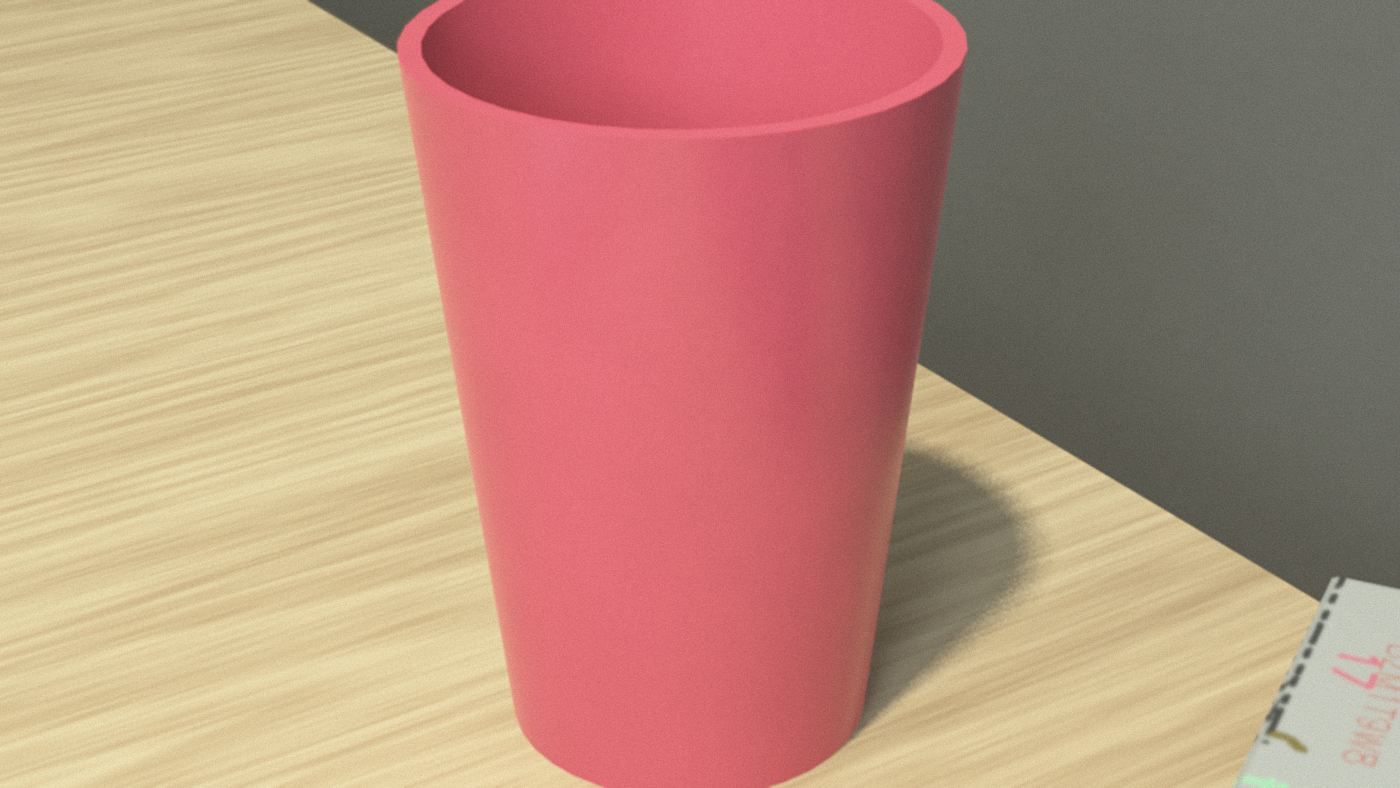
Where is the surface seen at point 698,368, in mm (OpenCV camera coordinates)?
(0, -3, 312)

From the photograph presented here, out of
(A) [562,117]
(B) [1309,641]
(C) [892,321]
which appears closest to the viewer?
(B) [1309,641]

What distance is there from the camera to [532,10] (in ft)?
1.159

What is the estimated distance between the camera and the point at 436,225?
325mm

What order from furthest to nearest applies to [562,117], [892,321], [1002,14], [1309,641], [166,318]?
[1002,14] > [166,318] > [562,117] > [892,321] > [1309,641]

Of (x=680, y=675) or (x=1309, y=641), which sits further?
(x=680, y=675)

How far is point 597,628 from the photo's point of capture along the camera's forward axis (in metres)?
0.338

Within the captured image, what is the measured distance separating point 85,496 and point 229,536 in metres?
0.030

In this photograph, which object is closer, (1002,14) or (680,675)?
(680,675)

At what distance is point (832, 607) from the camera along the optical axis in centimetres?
34.2

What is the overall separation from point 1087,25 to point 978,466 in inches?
11.45

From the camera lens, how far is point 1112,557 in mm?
409

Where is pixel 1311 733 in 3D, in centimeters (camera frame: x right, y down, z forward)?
(5.7, 3.2, 23.5)

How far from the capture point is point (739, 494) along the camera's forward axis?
12.74 inches

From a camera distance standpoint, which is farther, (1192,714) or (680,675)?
(1192,714)

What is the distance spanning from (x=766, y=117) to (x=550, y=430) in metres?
0.067

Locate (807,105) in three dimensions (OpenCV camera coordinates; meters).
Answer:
(0.015, -0.041, 0.360)

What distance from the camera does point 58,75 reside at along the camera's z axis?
0.623 metres

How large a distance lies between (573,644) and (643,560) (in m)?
0.020

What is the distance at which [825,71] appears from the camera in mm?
357

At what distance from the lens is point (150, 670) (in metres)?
0.381

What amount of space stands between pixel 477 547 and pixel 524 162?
0.124 metres

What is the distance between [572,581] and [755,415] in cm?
3.7
